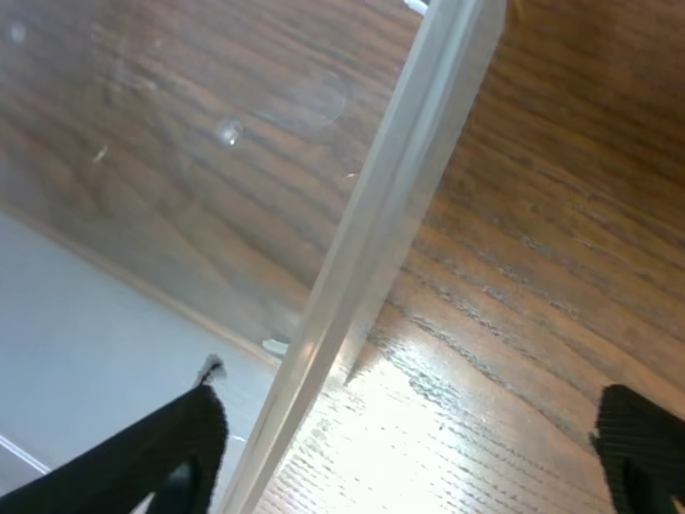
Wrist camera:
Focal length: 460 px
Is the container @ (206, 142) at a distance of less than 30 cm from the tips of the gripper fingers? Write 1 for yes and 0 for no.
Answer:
1
